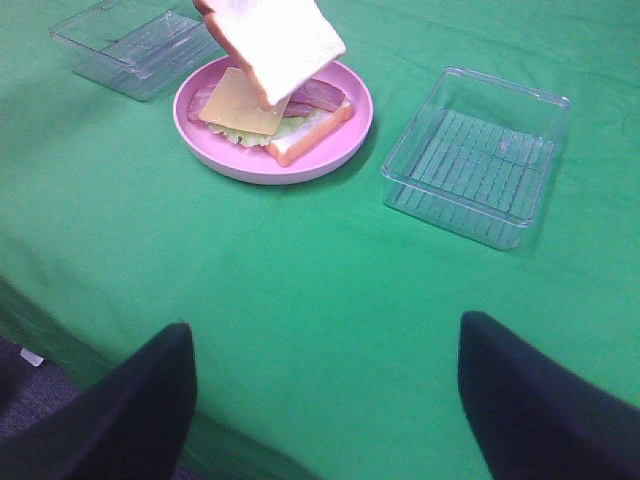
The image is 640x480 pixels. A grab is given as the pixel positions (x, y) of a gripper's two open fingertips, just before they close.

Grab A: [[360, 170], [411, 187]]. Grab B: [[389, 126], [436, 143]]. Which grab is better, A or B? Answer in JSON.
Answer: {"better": "B", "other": "off_balance"}

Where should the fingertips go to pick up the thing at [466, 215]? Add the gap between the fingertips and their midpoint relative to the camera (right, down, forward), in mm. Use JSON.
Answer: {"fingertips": [[400, 130], [424, 139]], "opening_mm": 27, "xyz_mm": [97, -90, 520]}

